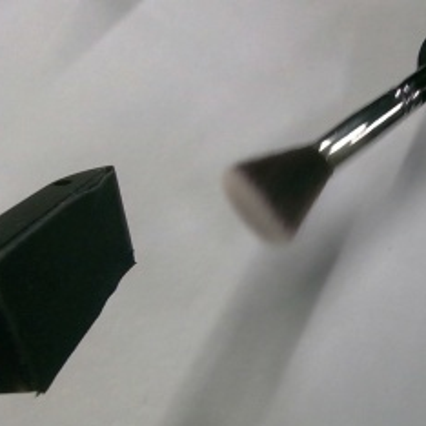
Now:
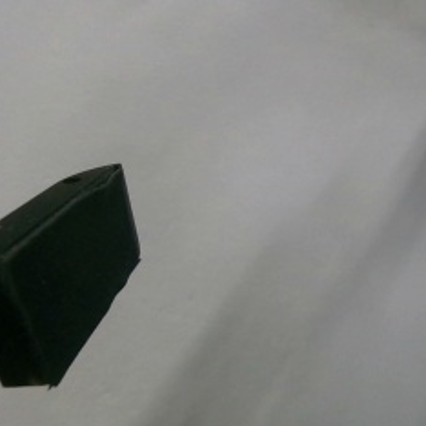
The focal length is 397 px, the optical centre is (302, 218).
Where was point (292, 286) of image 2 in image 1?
[254, 370]
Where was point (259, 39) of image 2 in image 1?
[199, 96]
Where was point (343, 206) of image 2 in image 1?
[300, 273]
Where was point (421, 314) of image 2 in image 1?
[391, 382]
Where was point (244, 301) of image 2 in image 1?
[204, 394]
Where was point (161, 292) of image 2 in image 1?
[111, 396]
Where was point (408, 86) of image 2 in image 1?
hidden
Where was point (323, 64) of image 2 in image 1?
[268, 118]
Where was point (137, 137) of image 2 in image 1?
hidden
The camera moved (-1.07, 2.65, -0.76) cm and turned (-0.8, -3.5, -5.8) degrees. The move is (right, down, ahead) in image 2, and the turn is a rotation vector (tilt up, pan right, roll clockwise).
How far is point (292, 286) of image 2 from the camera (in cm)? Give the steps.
Match in image 1: (254, 370)
Lens distortion: small
Corrected for the turn = (254, 370) rotated by (0.8, 3.5, 5.8) degrees = (264, 358)
Parallax in y = 358 − 286 = 72 px
Pixels from centre = 358 − 218 = 140 px
Depth = (focal length × move down − pixels from centre × move ahead) / parallax = (397 × 2.65 − 140 × (-0.76)) / 72 = (1052.05 − (-106.4)) / 72 = 1158.45 / 72 = 16.1 cm
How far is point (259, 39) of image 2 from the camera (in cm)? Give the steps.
Match in image 1: (199, 96)
Lens distortion: small
Corrected for the turn = (199, 96) rotated by (0.8, 3.5, 5.8) degrees = (237, 83)
Parallax in y = 83 − 39 = 44 px
Pixels from centre = 83 − 218 = -135 px
Depth = (focal length × move down − pixels from centre × move ahead) / parallax = (397 × 2.65 − (-135) × (-0.76)) / 44 = (1052.05 − 102.6) / 44 = 949.45 / 44 = 21.6 cm
